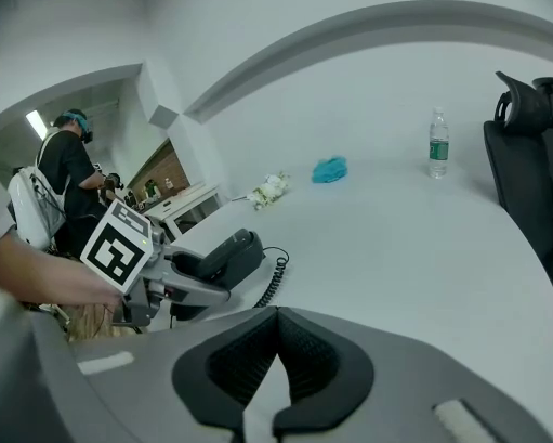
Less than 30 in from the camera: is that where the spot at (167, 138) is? No
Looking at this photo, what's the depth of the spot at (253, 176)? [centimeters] Around 133.6 cm
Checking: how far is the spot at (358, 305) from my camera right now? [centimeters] Around 19.1 cm
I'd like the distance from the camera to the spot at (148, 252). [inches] Around 5.7 in
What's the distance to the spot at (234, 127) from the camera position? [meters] Around 1.192 m
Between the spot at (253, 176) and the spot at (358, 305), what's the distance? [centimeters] Around 128.2 cm
